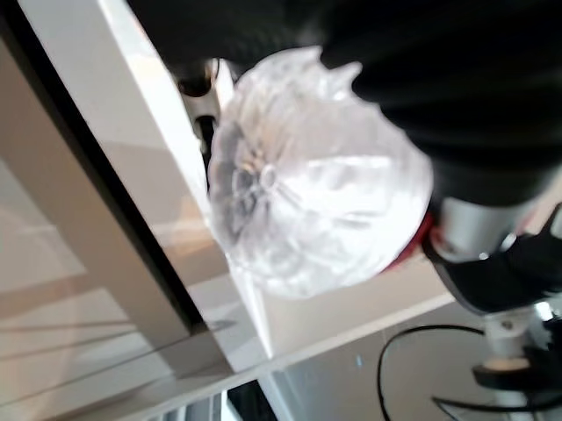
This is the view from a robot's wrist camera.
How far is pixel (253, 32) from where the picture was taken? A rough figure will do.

6 cm

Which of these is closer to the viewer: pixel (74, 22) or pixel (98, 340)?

pixel (74, 22)

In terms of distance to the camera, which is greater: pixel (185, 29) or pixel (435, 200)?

pixel (435, 200)

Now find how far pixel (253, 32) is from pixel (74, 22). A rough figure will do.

11 cm

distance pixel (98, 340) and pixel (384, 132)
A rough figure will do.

28 cm

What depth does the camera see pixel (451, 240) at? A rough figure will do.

10 cm

